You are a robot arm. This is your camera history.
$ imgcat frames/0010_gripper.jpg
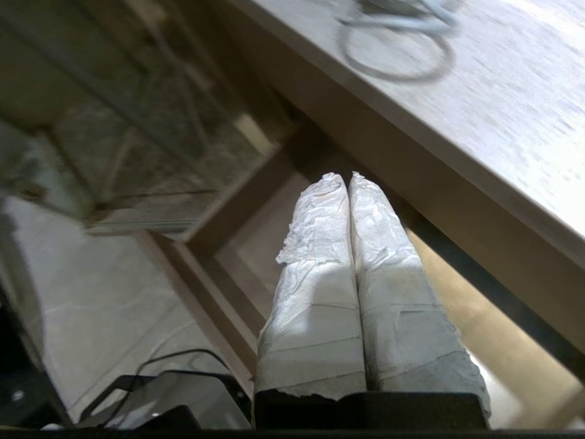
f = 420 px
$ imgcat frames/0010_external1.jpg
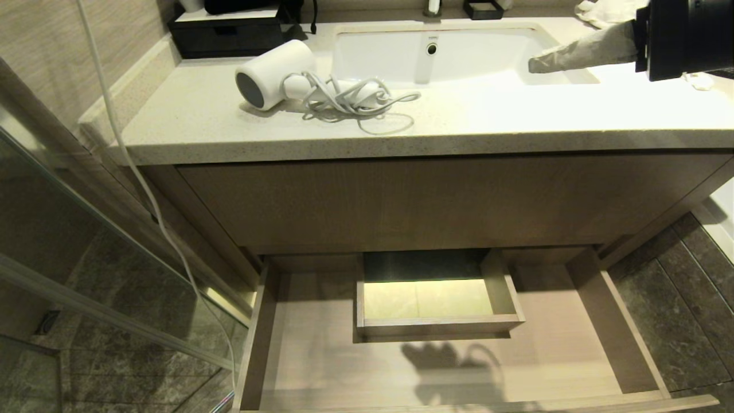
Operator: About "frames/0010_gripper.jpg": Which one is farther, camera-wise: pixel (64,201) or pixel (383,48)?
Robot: pixel (64,201)
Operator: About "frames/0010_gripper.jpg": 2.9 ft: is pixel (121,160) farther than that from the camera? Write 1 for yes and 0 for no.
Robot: 1
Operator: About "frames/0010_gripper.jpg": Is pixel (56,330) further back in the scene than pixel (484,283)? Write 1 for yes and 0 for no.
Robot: 1
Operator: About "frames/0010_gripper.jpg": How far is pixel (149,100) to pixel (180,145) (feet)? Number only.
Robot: 0.9
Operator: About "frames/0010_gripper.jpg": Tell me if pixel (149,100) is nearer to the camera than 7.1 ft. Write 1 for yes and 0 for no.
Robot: 1
